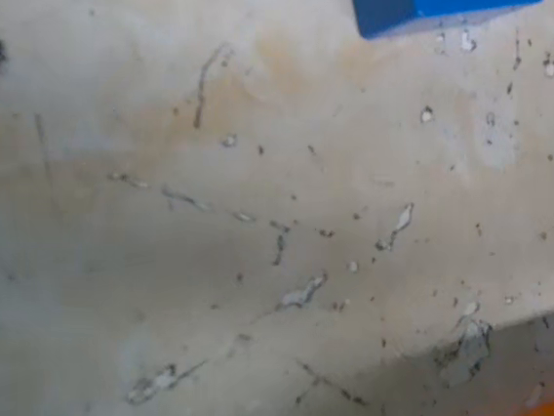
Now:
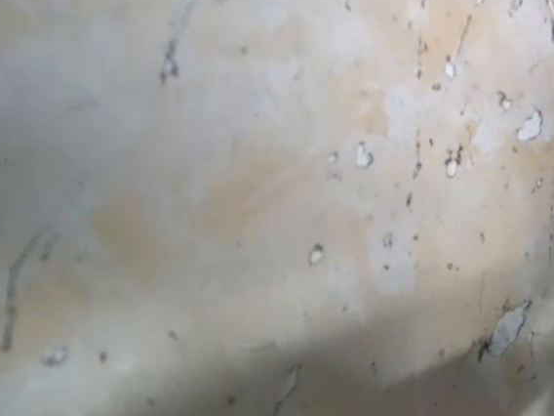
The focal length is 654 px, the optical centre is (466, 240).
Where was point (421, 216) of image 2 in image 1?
[521, 105]
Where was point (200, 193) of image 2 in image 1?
[335, 43]
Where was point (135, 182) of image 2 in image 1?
[287, 24]
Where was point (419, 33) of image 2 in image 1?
out of view
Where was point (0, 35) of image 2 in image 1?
out of view
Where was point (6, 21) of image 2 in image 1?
out of view
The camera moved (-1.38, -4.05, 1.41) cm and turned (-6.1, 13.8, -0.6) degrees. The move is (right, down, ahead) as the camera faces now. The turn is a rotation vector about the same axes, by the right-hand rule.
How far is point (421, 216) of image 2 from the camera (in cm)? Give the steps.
Same point in image 1: (521, 105)
Lens distortion: small, but non-square pixels can throw off triangulation
Depth by eye ≈ 13.0 cm
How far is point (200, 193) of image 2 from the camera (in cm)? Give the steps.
Same point in image 1: (335, 43)
Lens distortion: small, but non-square pixels can throw off triangulation
Depth by eye ≈ 9.3 cm
